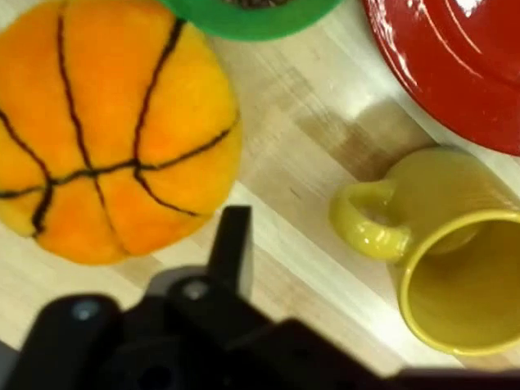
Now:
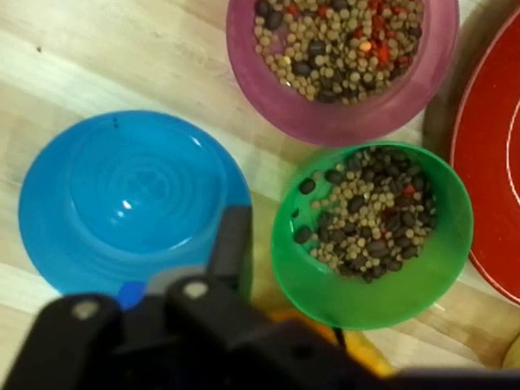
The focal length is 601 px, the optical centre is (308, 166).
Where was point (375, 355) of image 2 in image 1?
[220, 70]
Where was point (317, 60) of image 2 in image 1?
out of view
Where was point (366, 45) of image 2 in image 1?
out of view
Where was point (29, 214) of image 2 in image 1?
out of view
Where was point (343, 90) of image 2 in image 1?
out of view
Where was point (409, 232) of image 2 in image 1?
out of view
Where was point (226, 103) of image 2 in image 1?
out of view
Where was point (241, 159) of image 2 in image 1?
out of view
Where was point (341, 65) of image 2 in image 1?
out of view
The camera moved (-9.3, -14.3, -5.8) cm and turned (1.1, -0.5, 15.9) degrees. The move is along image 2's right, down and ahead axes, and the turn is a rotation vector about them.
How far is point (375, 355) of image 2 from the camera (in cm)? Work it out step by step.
Match in image 1: (220, 70)
Lens distortion: small
Corrected for the turn = (220, 70) rotated by (-1.1, 0.5, -15.9) degrees = (204, 109)
Parallax in y = 109 − 355 = -246 px
Pixels from centre = 109 − 166 = -57 px
Depth = (focal length × move down − pixels from centre × move ahead) ÷ parallax = (601 × (-14.3) − (-57) × (-5.8)) ÷ (-246) = (-8594.3 − 330.6) ÷ (-246) = -8924.9 ÷ (-246) = 36.3 cm
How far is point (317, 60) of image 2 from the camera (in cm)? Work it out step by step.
Match in image 1: out of view, so can't triangulate
Depth by eye ≈ 33.8 cm
